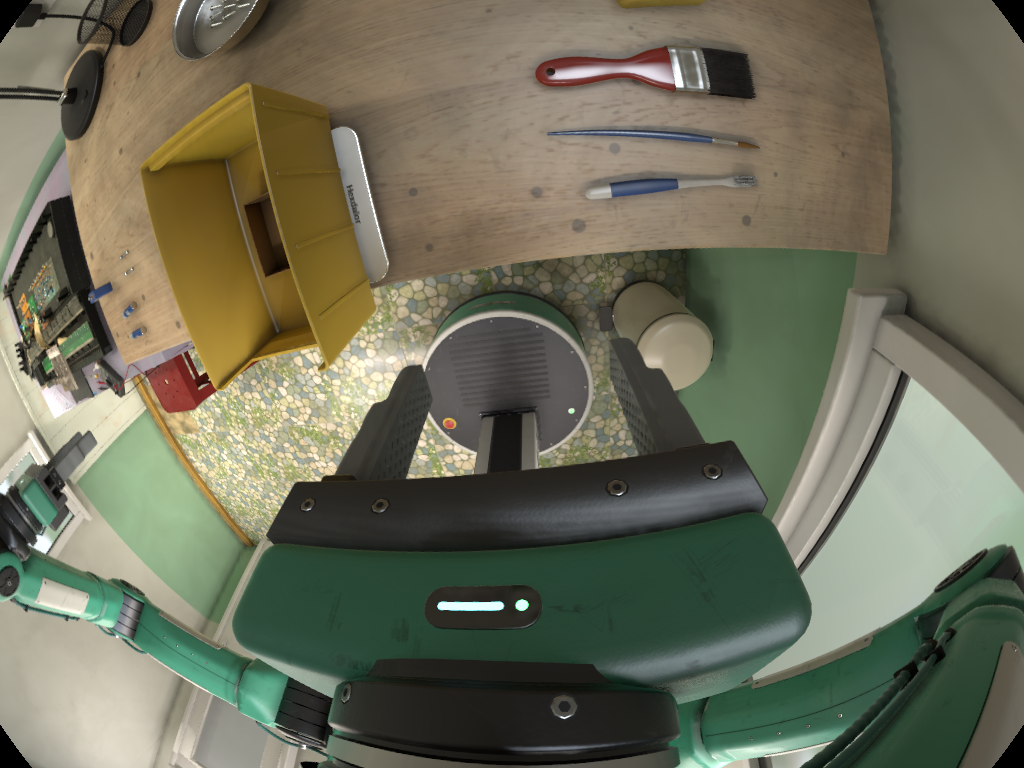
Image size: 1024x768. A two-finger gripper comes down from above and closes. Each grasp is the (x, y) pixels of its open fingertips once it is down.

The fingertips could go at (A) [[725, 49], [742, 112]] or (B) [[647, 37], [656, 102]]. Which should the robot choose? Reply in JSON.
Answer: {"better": "B", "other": "off_balance"}

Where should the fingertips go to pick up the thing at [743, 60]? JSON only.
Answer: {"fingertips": [[644, 41], [657, 101]]}

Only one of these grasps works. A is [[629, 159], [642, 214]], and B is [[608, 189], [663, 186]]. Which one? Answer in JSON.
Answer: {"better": "A", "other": "too_narrow"}

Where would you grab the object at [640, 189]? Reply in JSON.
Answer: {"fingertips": [[671, 166], [675, 200]]}

